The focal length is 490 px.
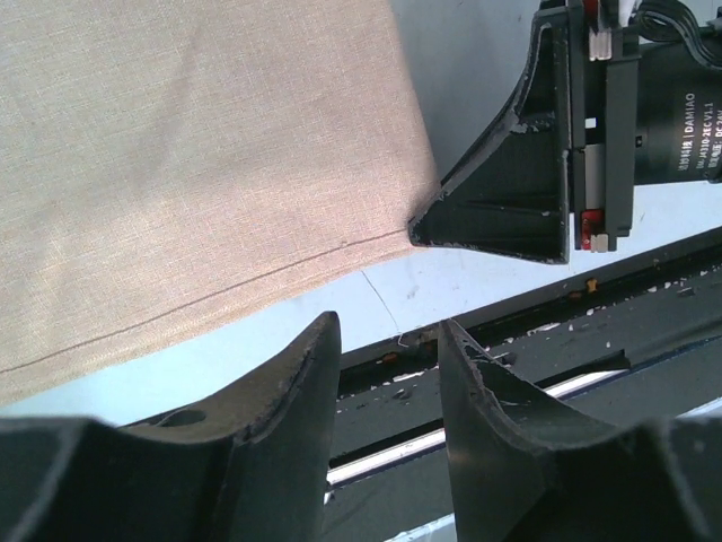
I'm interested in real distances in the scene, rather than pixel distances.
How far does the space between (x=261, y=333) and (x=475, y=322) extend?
136mm

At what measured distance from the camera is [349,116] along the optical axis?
249 mm

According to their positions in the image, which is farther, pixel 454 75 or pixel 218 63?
pixel 454 75

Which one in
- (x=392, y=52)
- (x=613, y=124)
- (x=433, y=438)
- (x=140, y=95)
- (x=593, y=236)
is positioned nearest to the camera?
(x=613, y=124)

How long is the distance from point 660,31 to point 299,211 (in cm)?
17.5

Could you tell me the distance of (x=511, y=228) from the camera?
0.22 m

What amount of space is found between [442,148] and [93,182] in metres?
0.17

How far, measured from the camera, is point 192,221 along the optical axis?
24.4 centimetres

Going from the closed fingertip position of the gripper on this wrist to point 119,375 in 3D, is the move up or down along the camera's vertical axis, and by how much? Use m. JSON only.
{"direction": "down", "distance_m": 0.035}

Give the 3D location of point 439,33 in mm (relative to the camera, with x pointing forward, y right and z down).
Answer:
(248, 41, -123)

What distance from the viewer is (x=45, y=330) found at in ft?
0.79

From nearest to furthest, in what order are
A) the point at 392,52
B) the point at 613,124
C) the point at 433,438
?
the point at 613,124 < the point at 392,52 < the point at 433,438

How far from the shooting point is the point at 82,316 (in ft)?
0.80

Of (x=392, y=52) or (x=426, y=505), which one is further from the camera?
(x=426, y=505)

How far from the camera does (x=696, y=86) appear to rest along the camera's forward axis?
16.6cm

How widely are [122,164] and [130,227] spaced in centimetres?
3.0

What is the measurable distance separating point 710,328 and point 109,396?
0.41 m

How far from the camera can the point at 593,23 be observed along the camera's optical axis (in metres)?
0.16

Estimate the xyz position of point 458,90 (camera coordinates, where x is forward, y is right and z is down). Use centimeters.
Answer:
(25.9, 5.3, -9.7)

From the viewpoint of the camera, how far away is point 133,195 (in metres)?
0.23

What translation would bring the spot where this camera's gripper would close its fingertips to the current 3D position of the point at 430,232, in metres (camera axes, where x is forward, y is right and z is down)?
(0.093, 0.027, -0.038)

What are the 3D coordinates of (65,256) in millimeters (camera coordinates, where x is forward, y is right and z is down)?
(234, -138, -7)

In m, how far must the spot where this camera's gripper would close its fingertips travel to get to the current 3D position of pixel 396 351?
0.15

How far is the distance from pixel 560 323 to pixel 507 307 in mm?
43

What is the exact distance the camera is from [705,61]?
0.16 m

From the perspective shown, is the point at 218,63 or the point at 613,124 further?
the point at 218,63

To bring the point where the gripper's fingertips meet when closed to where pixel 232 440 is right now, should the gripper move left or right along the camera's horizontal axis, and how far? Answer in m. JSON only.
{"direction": "left", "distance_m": 0.022}
